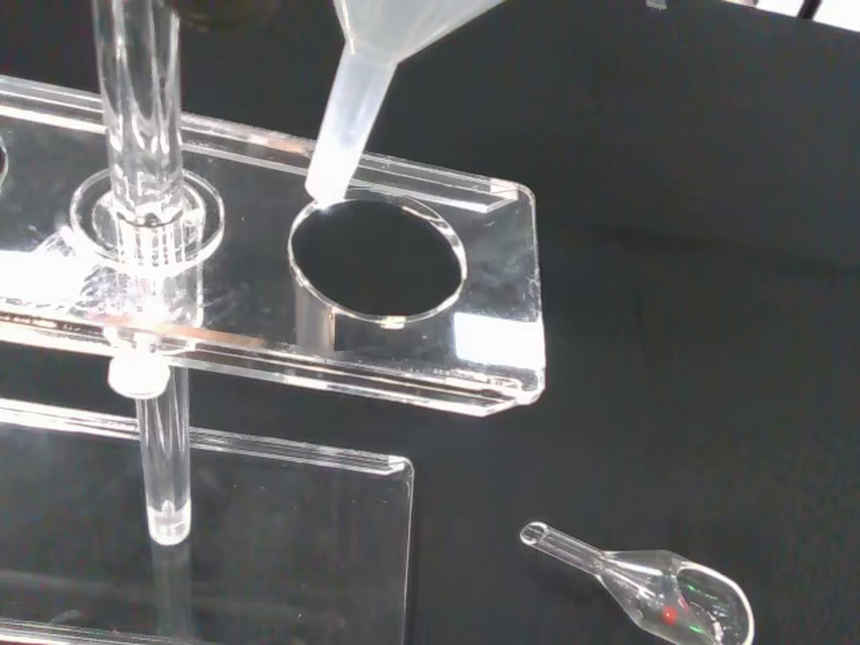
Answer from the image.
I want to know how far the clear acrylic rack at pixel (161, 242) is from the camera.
196 millimeters
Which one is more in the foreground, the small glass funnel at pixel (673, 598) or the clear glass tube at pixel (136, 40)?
the clear glass tube
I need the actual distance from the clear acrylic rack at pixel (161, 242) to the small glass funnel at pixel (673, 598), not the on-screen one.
273 millimeters
